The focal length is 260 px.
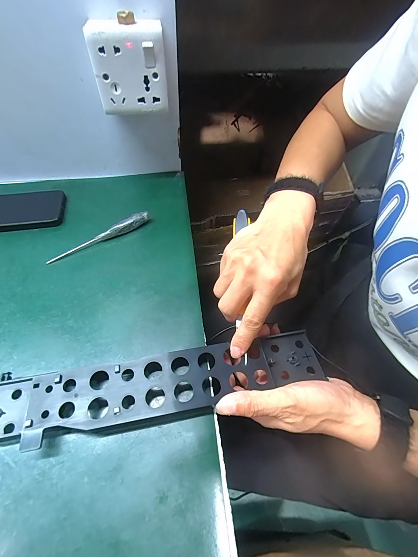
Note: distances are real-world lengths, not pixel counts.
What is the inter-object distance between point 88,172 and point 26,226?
150 mm

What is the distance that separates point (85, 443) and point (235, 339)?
16.4cm

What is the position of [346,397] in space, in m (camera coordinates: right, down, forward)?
(0.122, 0.106, 0.236)

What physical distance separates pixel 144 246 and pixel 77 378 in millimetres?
196

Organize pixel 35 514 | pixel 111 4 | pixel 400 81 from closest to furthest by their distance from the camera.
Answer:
pixel 35 514, pixel 400 81, pixel 111 4

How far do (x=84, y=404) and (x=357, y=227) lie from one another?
2.839 ft

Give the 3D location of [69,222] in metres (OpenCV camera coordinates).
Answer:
(-0.217, -0.087, 0.392)

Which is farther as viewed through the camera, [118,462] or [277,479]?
[277,479]

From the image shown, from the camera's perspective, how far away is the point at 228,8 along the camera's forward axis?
0.417 metres

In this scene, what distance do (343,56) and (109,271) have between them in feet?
1.930

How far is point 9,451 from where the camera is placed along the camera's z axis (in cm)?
22.1

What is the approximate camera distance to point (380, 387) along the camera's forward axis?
334 mm

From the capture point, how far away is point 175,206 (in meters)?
0.427

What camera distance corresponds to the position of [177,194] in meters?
0.441

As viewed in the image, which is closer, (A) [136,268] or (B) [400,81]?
(B) [400,81]

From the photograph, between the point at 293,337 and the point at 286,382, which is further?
the point at 293,337

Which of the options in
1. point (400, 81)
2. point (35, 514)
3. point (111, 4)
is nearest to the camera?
point (35, 514)

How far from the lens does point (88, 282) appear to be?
327 millimetres

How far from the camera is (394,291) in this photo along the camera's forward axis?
0.236 metres

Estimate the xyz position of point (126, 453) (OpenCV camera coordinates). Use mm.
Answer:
(-73, 154, 226)

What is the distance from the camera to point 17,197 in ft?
1.333

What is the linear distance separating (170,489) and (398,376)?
0.974 feet

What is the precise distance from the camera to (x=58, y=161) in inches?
16.63
